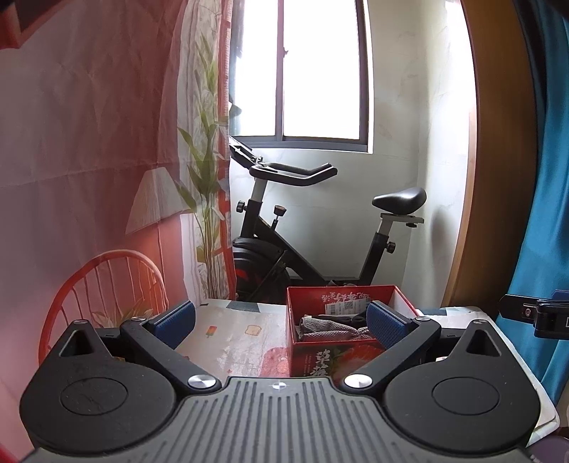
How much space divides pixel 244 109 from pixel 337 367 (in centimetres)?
149.4

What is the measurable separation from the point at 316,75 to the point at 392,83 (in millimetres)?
452

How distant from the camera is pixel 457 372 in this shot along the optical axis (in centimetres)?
5.4

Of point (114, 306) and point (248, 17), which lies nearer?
point (114, 306)

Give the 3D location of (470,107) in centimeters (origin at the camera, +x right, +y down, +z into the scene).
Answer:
(65.9, -45.8, 65.5)

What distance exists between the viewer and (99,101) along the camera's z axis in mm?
329

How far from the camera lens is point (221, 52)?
783mm

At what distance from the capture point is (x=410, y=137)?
4.053ft

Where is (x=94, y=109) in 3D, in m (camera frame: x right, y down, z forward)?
(-0.307, -0.216, 0.321)

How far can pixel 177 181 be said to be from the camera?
0.643 metres

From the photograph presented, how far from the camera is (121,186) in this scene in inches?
16.99

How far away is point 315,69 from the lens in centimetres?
133.8

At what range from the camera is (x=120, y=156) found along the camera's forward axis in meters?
0.415

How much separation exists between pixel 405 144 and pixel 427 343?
1438 mm

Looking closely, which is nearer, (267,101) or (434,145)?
(434,145)

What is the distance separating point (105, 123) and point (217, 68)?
58.4cm
